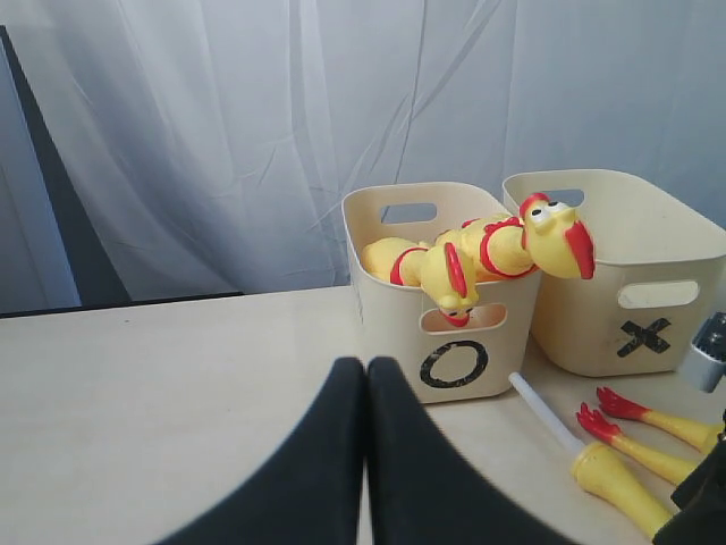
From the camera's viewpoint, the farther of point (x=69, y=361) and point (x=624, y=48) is point (x=624, y=48).
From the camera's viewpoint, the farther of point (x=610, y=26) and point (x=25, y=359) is point (x=610, y=26).
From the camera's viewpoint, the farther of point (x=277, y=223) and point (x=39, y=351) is point (x=277, y=223).
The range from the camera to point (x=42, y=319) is 70.3 cm.
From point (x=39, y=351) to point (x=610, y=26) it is 83.6 cm.
